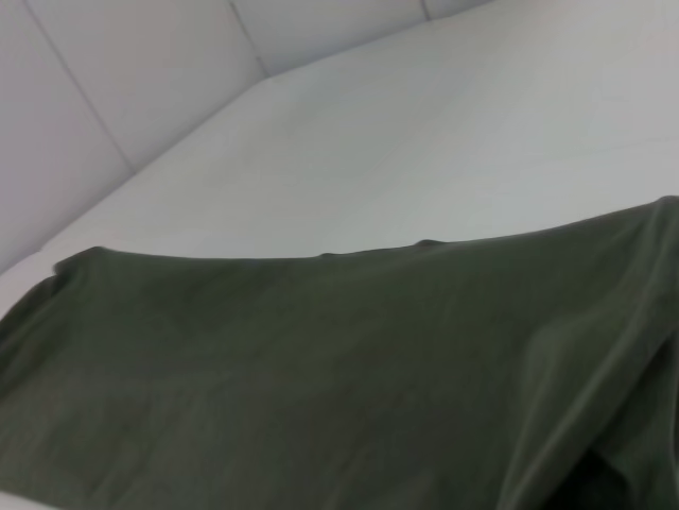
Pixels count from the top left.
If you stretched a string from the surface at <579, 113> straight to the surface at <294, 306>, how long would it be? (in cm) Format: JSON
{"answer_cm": 28}
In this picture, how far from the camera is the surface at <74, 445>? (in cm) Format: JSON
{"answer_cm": 39}
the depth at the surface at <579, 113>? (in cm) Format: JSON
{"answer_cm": 51}
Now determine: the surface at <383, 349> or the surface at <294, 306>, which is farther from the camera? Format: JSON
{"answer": "surface at <294, 306>"}
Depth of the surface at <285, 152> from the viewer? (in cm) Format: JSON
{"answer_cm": 79}
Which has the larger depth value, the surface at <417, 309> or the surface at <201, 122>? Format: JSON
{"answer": "surface at <201, 122>"}
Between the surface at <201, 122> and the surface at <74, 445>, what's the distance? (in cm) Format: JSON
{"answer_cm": 87}
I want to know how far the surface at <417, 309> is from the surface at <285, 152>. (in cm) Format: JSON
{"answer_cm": 47}
